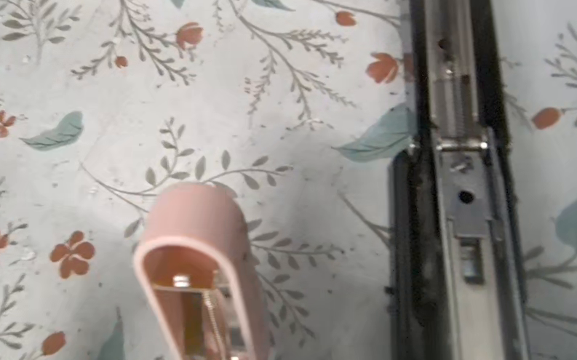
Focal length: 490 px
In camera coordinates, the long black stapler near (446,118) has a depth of 5.6 in.
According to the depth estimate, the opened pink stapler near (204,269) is 4.0 in from the camera.
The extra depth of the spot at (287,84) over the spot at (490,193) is 1.9 in.
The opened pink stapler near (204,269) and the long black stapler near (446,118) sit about 3.2 in from each other.
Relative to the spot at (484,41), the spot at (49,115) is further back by 1.6 in.
